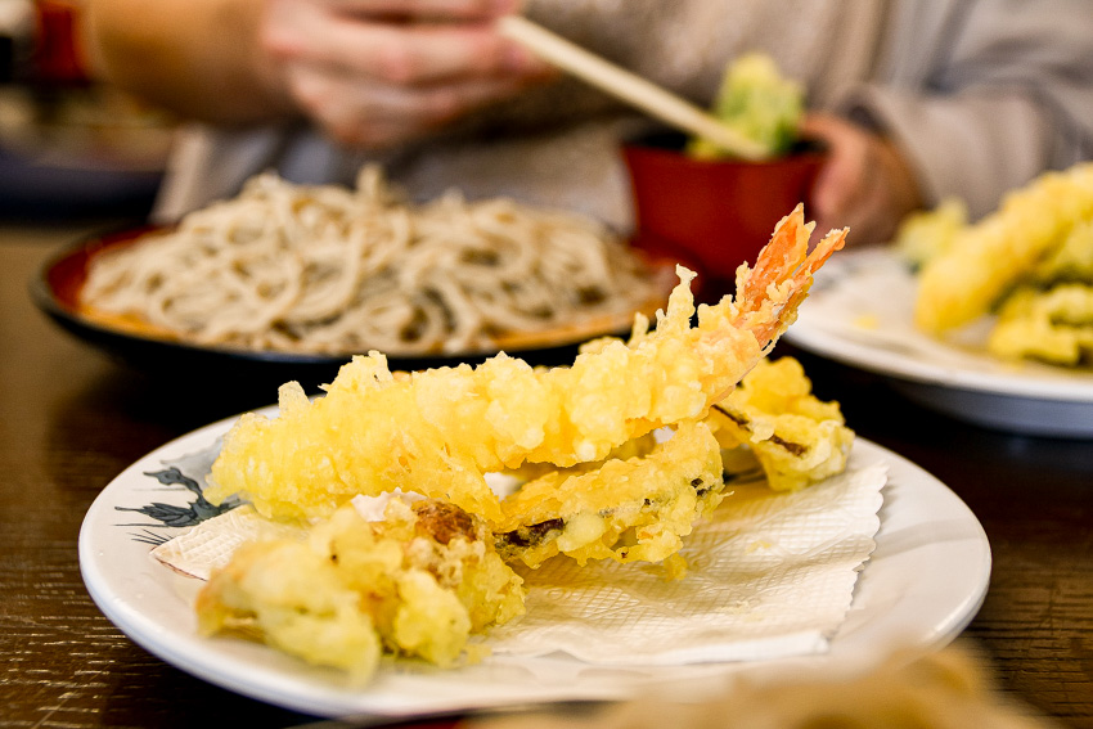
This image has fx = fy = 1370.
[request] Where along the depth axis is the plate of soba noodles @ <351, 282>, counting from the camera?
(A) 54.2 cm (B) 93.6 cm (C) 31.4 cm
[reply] (A)
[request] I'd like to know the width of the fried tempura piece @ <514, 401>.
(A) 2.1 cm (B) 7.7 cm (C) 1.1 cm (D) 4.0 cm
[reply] (D)
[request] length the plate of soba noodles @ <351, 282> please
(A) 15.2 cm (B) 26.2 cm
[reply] (B)
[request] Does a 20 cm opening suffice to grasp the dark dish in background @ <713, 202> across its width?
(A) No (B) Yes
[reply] (B)
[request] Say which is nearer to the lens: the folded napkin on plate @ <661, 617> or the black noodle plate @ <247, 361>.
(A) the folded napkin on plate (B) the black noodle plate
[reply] (A)
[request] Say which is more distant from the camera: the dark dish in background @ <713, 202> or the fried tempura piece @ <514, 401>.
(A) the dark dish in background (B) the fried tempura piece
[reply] (A)
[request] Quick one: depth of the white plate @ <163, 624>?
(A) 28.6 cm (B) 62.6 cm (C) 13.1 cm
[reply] (A)
